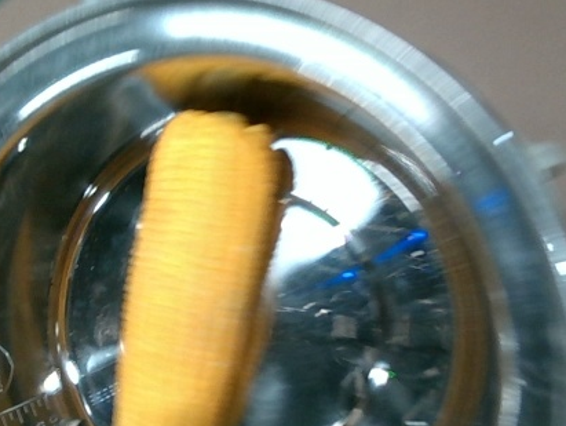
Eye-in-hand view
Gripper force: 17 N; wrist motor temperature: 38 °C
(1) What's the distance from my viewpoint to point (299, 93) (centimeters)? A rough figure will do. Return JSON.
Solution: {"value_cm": 19}
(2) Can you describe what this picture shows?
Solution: A slightly blurry view from above shows a yellow ear of corn over a shiny, round metal pot on a brownish surface.
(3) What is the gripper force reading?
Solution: The gripper force reading is 17 N.
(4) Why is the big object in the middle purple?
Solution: It isn't purple; it's yellow-orange.
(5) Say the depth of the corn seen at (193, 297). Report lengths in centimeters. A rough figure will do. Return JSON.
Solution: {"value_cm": 18}
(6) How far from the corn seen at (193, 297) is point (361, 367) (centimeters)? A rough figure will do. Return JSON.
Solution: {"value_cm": 10}
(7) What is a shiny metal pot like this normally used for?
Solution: It is normally used for cooking or holding food.
